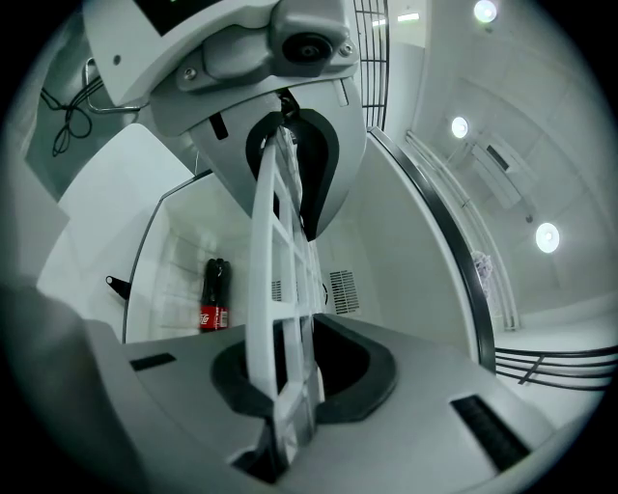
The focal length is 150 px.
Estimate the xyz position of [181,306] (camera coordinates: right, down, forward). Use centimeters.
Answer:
(-26.2, 12.5, 22.7)

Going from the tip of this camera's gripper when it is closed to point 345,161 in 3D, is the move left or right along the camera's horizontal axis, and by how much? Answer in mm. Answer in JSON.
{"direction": "right", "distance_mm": 31}

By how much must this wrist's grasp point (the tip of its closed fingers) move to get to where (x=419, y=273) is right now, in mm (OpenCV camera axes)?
(117, -25, 16)

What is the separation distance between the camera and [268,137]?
0.092 meters

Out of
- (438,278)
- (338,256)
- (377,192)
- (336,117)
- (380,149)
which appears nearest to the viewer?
(336,117)

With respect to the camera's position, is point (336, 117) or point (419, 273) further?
point (419, 273)

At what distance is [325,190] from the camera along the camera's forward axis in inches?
3.80

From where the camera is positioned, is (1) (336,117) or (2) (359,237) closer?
(1) (336,117)

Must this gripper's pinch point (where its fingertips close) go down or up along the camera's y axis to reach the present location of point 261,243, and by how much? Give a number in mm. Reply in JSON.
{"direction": "up", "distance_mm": 54}

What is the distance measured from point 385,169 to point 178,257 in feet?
1.312

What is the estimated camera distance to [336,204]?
0.106 metres

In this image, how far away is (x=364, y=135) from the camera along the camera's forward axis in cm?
7.6

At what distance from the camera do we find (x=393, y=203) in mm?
152

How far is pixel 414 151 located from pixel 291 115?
19.519 ft

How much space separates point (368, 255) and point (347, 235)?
7.8cm

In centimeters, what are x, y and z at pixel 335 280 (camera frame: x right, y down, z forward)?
(5.7, 7.5, 30.4)

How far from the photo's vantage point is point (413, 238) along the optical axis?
126mm

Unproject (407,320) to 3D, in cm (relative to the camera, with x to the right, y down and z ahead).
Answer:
(12.3, 9.4, 14.7)

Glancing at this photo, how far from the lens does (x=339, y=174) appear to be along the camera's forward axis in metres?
0.091

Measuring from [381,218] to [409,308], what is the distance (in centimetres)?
12.4

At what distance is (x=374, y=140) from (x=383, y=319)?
0.970 feet

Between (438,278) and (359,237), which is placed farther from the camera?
(359,237)

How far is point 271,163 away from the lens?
0.283 ft

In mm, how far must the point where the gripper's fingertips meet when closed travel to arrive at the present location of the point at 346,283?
211

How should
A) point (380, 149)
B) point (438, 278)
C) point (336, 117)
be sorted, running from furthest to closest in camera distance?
point (380, 149) > point (438, 278) > point (336, 117)

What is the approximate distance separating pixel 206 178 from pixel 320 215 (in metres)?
0.238

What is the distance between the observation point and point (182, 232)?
0.857 ft
